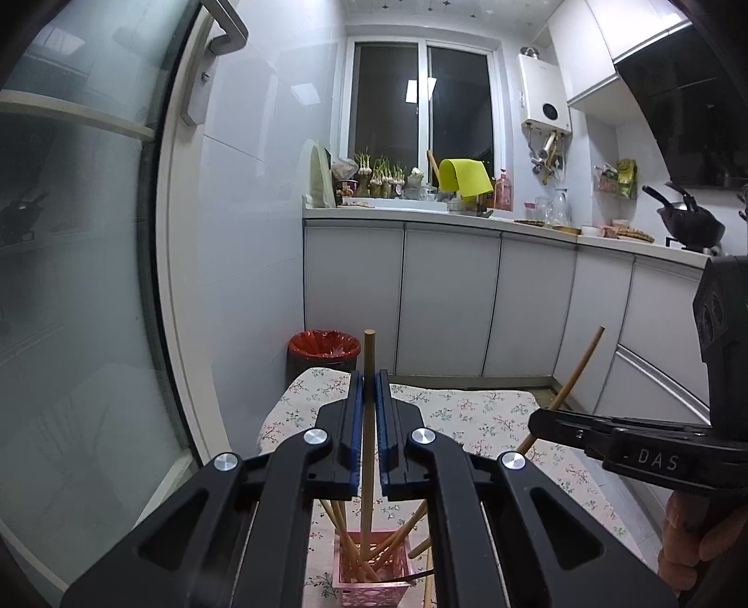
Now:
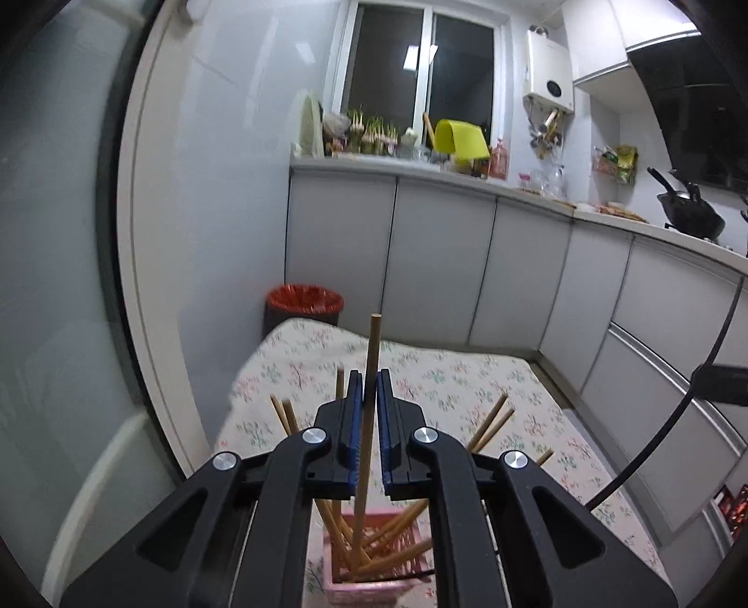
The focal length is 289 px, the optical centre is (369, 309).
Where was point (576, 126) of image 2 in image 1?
[575, 146]
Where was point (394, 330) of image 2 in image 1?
[409, 368]
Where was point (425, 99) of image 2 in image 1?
[428, 135]
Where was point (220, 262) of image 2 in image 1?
[244, 317]
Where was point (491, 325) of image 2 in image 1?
[504, 356]
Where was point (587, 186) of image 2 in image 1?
[591, 207]
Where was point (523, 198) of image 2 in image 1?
[527, 231]
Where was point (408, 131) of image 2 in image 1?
[414, 171]
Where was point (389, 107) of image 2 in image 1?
[394, 143]
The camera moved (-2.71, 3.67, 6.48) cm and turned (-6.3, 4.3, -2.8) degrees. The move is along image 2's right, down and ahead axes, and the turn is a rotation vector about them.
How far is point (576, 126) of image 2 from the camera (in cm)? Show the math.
Same point in image 1: (575, 146)
Lens distortion: too large to triangulate
Depth ≈ 111.5 cm
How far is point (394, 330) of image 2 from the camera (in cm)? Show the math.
Same point in image 1: (409, 368)
Lens distortion: small
With the camera's turn undone = (409, 368) rotated by (6.3, -4.3, 2.8) degrees = (385, 337)
Parallax in x = 385 - 394 = -9 px, too small to triangulate
Depth ≈ 118.4 cm
